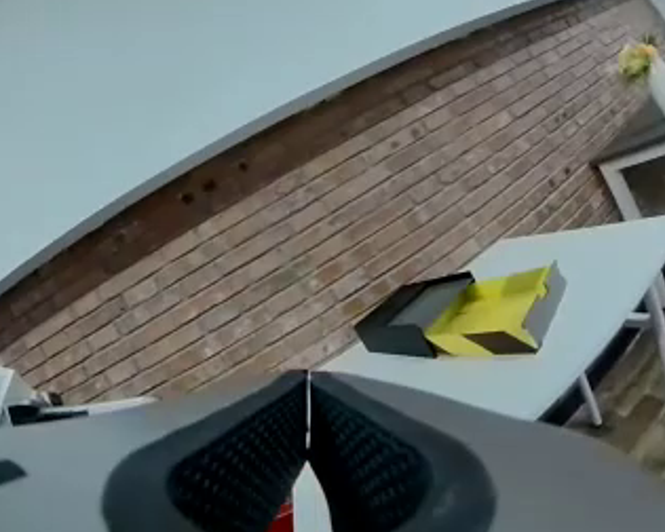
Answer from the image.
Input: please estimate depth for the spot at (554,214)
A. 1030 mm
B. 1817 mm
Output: A
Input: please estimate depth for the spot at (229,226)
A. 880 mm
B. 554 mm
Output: A
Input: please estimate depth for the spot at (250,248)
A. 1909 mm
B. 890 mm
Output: B
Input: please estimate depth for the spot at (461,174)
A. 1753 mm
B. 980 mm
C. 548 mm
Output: B
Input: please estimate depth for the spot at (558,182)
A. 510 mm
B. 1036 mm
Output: B
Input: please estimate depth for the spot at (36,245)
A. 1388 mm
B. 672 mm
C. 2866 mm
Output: B
